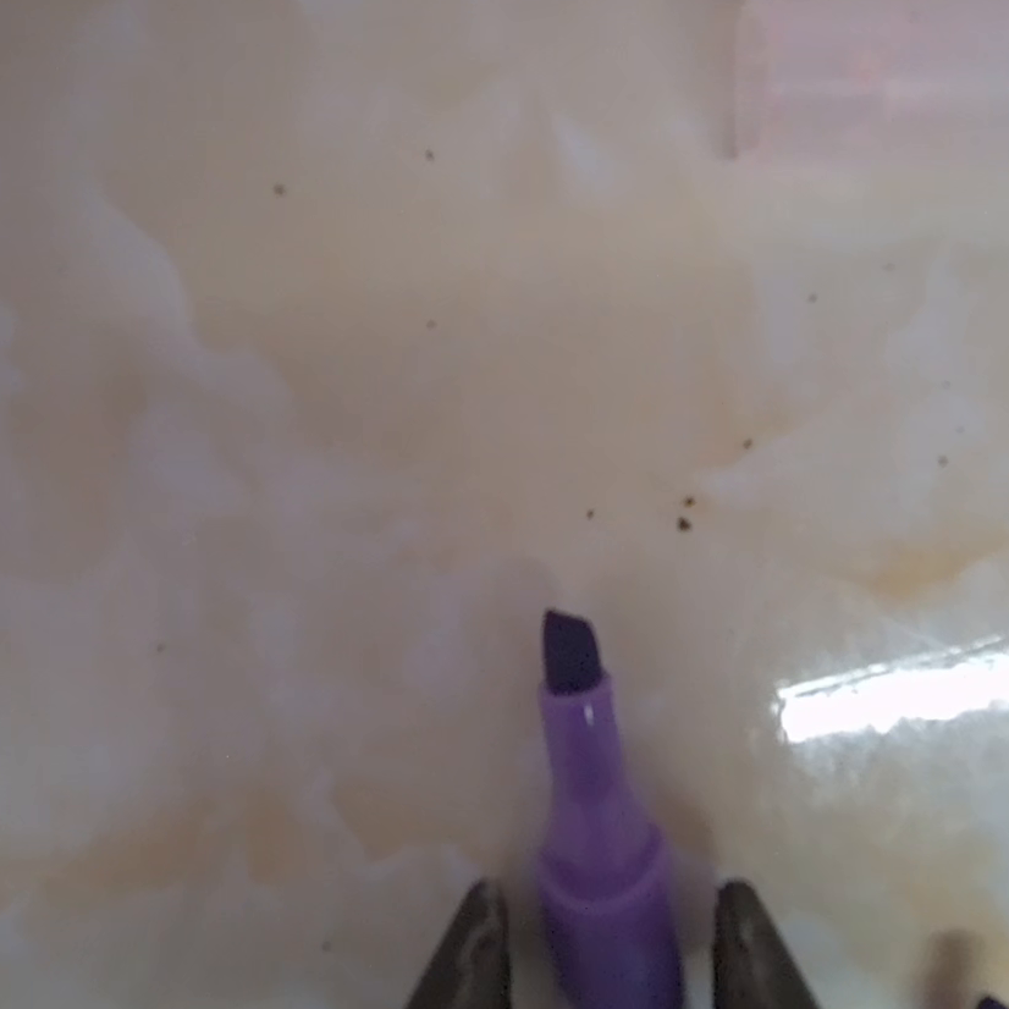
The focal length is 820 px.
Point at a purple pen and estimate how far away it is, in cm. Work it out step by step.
Position in the image: (616, 959)
Edge pixels: (543, 915), (669, 898)
Apparent span = sqrt((669 - 543)^2 + (915 - 898)^2) = 127 px
Actual span ≈ 1.4 cm
Distance = focal length * actual span / apparent span = 820 * 1.4 / 127 = 9.0 cm
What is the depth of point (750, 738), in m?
0.097
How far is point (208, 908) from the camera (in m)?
0.096
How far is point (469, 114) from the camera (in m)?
0.083
